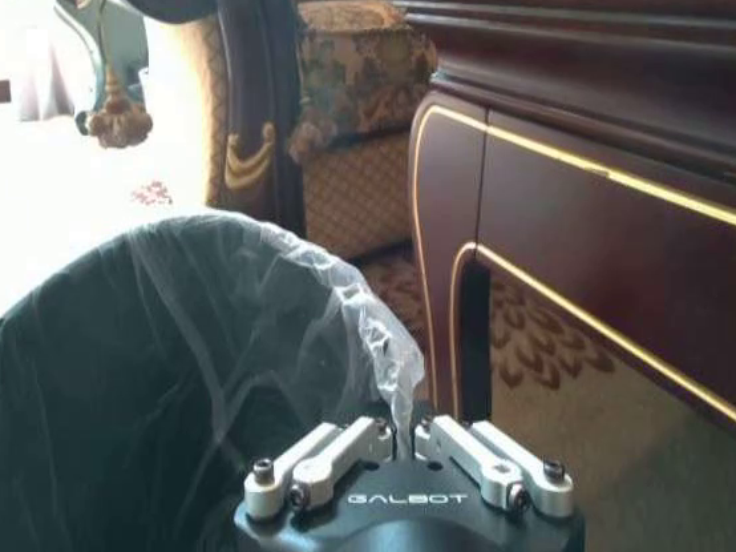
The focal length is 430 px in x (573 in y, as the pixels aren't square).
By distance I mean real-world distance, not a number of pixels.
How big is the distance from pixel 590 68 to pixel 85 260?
34.8cm

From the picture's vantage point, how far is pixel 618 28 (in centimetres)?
28.9

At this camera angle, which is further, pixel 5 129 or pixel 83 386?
pixel 5 129

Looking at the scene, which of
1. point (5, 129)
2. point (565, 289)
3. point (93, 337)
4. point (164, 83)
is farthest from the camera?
point (5, 129)

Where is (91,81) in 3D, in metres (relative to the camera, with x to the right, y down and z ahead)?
(-1.435, -0.754, 2.240)

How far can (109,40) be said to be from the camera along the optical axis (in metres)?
2.093

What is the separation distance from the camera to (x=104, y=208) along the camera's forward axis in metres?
1.390

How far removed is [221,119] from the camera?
79.9cm

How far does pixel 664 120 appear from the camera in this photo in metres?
0.291

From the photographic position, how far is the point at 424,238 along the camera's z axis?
1.728 feet

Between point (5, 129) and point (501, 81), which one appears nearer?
point (501, 81)

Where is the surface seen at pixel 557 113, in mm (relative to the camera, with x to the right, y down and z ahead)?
(157, -101, 355)

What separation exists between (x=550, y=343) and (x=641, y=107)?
629 millimetres

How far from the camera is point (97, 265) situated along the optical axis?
0.744 ft

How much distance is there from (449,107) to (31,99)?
2.581 m

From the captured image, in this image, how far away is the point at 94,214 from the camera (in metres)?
1.355

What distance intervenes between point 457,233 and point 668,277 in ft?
0.687

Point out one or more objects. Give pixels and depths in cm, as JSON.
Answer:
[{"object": "bag liner", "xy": [340, 302], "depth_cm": 23.0}]
